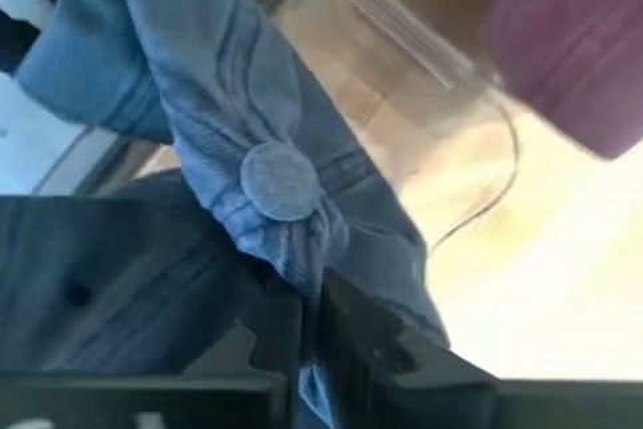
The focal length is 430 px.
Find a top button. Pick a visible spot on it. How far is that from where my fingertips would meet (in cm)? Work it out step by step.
Where the fingertips would meet: at (308, 299), depth ≈ 10.9 cm
Top button: at (280, 180), depth ≈ 10.8 cm
Ahead = object depth - fingertip depth = 10.8 - 10.9 = -0.1 cm
Right of the fingertips ≈ -0.7 cm
Down from the fingertips ≈ -3.0 cm
Total distance = √(ahead² + right² + down²) = √((-0.1)² + (-0.7)² + (-3.0)²) = 3.1 cm
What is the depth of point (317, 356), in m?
0.100
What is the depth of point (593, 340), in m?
0.298
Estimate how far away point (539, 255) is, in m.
0.298
